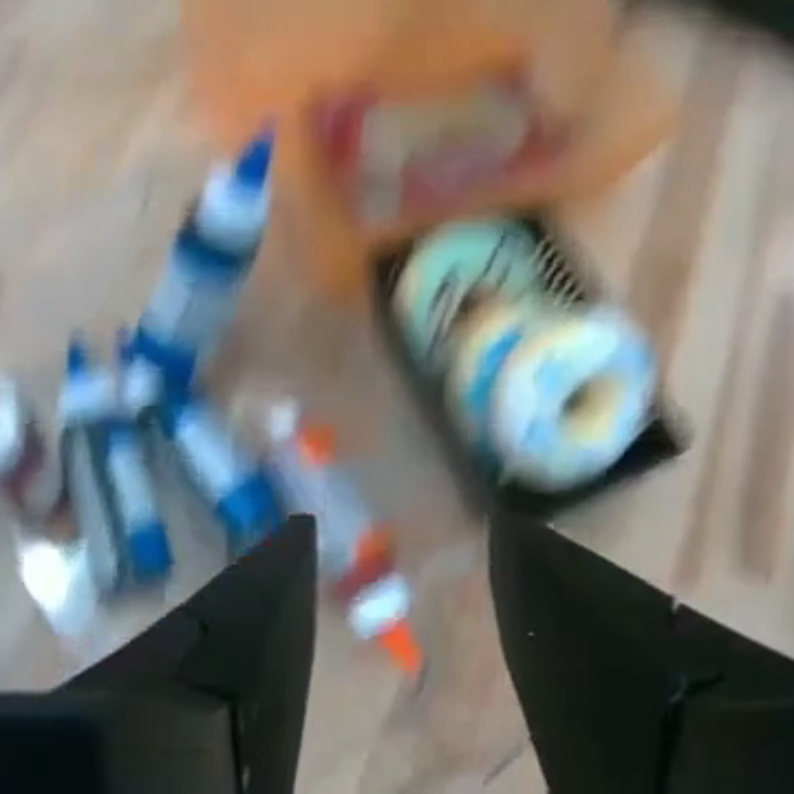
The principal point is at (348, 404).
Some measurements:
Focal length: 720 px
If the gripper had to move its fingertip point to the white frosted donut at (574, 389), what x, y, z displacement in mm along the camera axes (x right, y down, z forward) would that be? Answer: (97, -26, 227)
